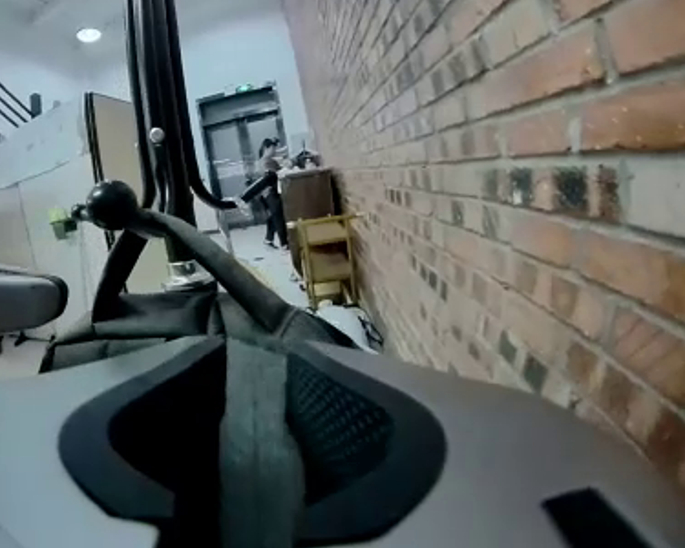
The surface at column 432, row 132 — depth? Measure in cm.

51.2 centimeters

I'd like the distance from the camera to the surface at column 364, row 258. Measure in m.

1.557 meters

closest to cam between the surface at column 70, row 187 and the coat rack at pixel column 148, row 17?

the coat rack at pixel column 148, row 17

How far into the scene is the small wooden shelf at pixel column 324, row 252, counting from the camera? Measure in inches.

75.4 inches

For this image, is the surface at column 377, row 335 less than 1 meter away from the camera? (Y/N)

N

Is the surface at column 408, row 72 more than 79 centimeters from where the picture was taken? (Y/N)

N

